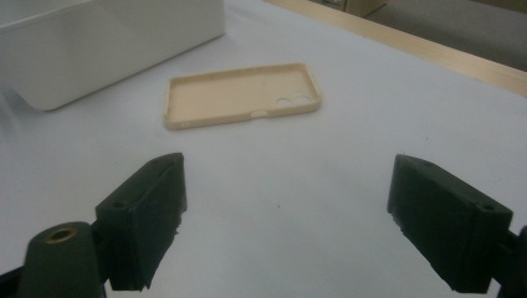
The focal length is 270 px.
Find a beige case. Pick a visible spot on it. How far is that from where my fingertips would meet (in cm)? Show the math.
Where the fingertips would meet: at (284, 164), depth ≈ 11.2 cm
Beige case: at (236, 96), depth ≈ 30.3 cm
Ahead = object depth − fingertip depth = 30.3 − 11.2 = 19.1 cm
Right of the fingertips ≈ -3.8 cm
Down from the fingertips ≈ -6.5 cm
Straight-line distance = √(ahead² + right² + down²) = √(19.1² + (-3.8)² + (-6.5)²) = 20.5 cm
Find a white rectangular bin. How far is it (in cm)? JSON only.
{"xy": [77, 44], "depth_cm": 27.6}
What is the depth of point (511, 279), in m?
0.061
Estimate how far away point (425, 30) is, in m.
1.700
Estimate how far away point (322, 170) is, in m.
0.235
